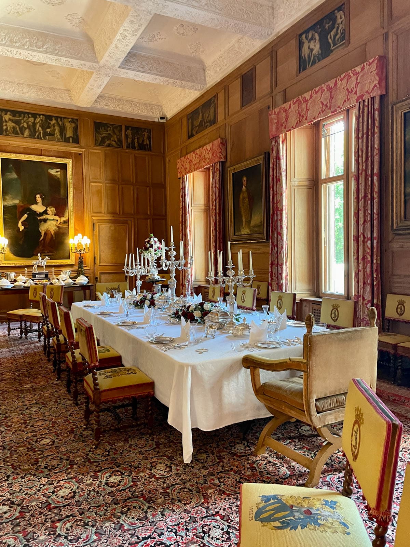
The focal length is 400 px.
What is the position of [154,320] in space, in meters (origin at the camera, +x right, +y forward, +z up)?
(-0.51, 4.04, -0.48)

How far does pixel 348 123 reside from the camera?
5.62 m

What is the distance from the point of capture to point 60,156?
9891 millimetres

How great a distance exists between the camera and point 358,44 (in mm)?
5012

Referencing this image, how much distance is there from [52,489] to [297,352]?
6.30 feet

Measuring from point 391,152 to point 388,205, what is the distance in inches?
24.0

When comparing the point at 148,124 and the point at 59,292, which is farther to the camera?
the point at 148,124

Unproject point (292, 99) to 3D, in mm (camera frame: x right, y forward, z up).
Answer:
(1344, 6117, 2674)

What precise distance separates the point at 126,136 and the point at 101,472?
370 inches

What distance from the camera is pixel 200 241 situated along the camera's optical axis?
9.86m

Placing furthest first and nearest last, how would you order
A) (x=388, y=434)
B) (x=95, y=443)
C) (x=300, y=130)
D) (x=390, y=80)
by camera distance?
(x=300, y=130) → (x=390, y=80) → (x=95, y=443) → (x=388, y=434)

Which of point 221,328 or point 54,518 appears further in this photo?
point 221,328

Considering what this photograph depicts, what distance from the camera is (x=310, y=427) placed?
329cm

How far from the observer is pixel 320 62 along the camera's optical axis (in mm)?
5590

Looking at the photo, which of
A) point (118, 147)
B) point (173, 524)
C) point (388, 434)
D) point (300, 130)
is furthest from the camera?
point (118, 147)

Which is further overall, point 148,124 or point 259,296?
point 148,124

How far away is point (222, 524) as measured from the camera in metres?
2.11

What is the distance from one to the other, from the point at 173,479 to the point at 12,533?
0.93 meters

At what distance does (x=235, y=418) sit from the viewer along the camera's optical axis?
2828 millimetres

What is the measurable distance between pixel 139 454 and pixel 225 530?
1.01 m

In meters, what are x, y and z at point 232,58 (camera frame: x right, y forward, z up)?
(0.52, 7.47, 4.04)

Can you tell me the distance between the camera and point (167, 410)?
3.67 meters

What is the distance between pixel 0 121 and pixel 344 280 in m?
8.44
